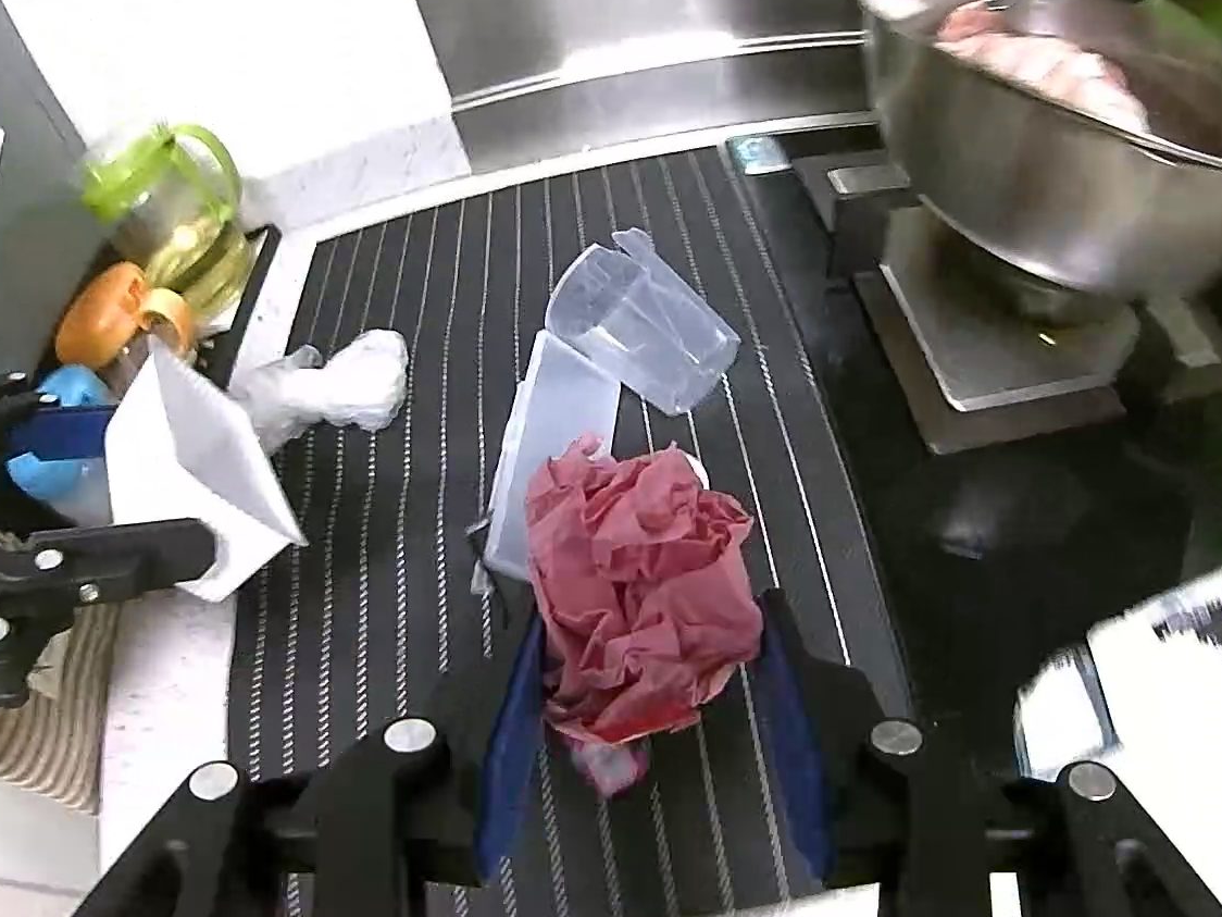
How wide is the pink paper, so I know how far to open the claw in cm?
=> 3.8 cm, roughly.
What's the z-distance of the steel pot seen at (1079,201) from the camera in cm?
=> 18.8 cm.
